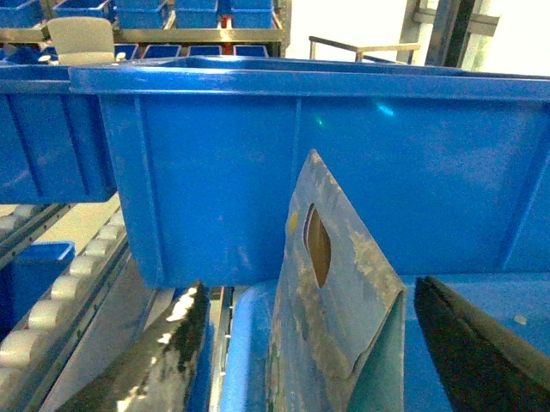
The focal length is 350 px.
The camera sees the upright flower gift bag at (331, 293) at a depth of twelve centimetres.
Pixel (340, 159) is at a depth of twenty-five centimetres.
Looking through the camera, pixel (430, 101) is about twenty-four centimetres away.
The distance from the upright flower gift bag at (331, 293) to pixel (15, 170) is fifty-three centimetres.
